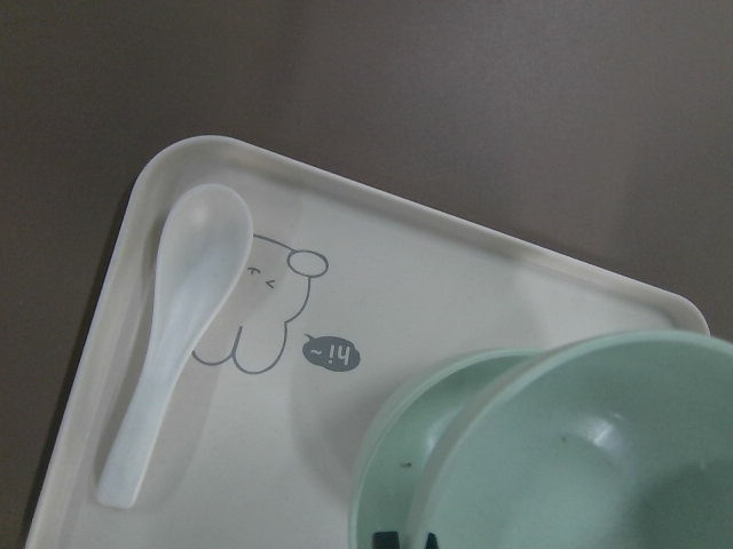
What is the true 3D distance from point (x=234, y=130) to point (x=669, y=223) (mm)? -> 237 mm
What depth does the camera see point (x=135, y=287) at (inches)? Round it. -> 9 in
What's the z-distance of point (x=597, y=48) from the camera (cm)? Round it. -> 28 cm
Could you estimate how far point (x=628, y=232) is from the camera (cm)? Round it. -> 29 cm
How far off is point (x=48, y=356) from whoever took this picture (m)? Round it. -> 0.23 m
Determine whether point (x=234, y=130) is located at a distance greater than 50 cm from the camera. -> no
